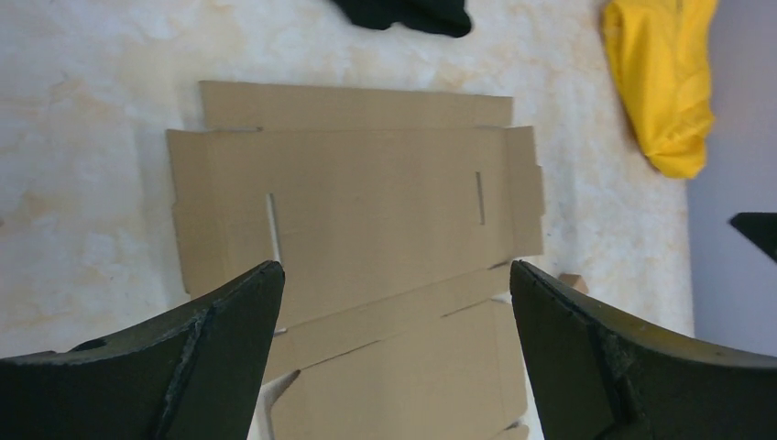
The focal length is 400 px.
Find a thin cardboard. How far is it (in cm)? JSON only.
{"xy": [244, 105], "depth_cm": 24.8}
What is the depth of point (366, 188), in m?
0.302
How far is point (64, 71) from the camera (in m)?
0.201
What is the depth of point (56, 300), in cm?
19.6
